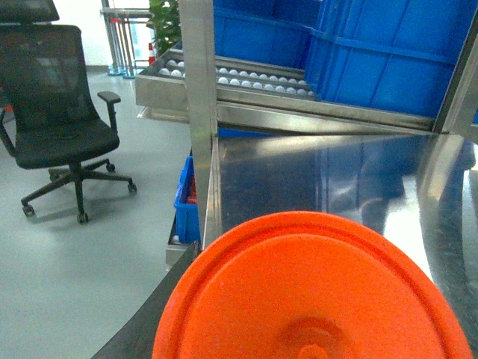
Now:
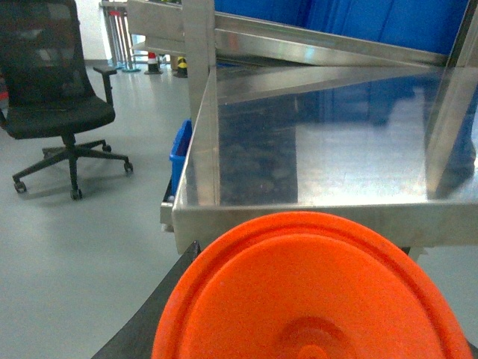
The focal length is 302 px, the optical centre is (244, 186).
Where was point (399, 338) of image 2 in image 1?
on the gripper
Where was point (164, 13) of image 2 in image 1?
[170, 89]
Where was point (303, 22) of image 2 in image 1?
[301, 63]
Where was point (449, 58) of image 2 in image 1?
[436, 122]
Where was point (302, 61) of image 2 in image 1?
[298, 130]
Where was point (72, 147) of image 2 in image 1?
[78, 170]
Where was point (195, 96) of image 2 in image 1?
[198, 161]
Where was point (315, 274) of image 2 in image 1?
moved
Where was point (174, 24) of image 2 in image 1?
[179, 97]
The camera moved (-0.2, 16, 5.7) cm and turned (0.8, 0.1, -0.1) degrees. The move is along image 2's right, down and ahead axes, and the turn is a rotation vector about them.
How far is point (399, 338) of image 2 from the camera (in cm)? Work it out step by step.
Match in image 1: it moves with the camera, so can't triangulate
Estimated depth ≈ 6.1 cm
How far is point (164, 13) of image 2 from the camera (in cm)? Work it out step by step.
Match in image 1: (170, 89)
Lens distortion: small
With the camera's turn undone = (170, 89) rotated by (-0.8, -0.1, 0.1) degrees = (170, 93)
Disparity in y = 93 - 13 = 80 px
Pixels from centre = 93 - 186 = -93 px
Depth = (focal length · move down - pixels from centre · move ahead) / disparity = (302 · 16 - (-93) · 5.7) / 80 = (4832 - (-530.1)) / 80 = 5362.1 / 80 = 67.0 cm
